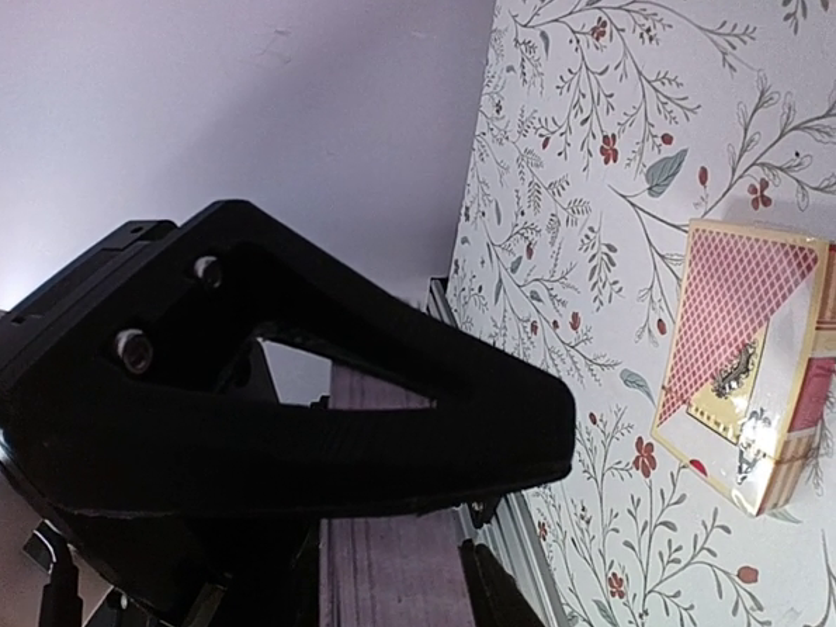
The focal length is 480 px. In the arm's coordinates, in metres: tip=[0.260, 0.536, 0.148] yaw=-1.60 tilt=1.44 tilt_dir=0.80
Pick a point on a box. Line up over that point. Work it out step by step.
Box: at (755, 340)
Spot straight below the gripper: (771, 494)
Offset right in the picture ≈ 0.003 m
Offset up in the picture ≈ 0.050 m
Picture right, in the arm's axes = (cos(yaw), sin(yaw)) = (cos(-1.60), sin(-1.60)) = (-0.029, -1.000)
Picture up, in the arm's axes = (-sin(yaw), cos(yaw)) = (1.000, -0.029)
Move = offset right × picture right + offset up × picture up = 0.003 × (-0.029, -1.000) + 0.050 × (1.000, -0.029) = (0.050, -0.004) m
Target = tip + move = (0.260, 0.536) + (0.050, -0.004) = (0.310, 0.532) m
Distance to move = √(0.050² + (-0.004)²) = 0.050 m
Lined up to begin with (within 0.02 m)? 0.050 ≥ 0.02, so no
